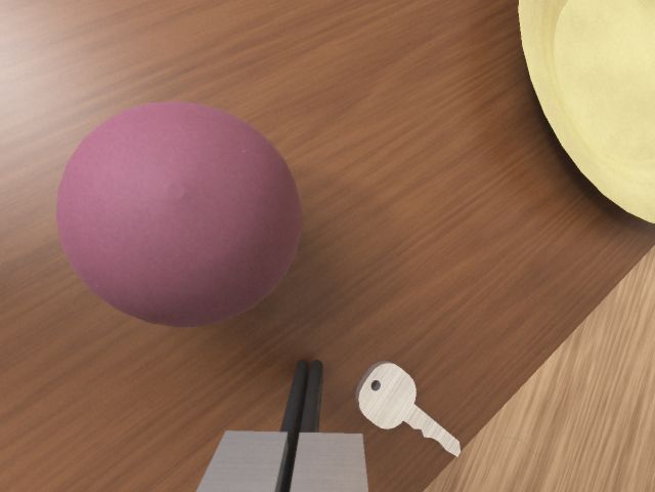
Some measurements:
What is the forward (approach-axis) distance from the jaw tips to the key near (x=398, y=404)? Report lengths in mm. 7 mm.
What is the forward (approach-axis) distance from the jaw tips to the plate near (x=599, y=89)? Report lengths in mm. 78 mm.
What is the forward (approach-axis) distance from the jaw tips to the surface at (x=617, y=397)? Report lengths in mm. 45 mm.
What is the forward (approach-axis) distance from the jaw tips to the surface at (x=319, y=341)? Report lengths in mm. 6 mm.
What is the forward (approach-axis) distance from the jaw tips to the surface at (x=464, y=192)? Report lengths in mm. 41 mm.
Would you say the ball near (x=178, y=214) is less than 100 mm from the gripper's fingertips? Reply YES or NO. YES
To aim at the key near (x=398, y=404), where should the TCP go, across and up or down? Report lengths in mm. Go 34 mm right and 17 mm down.
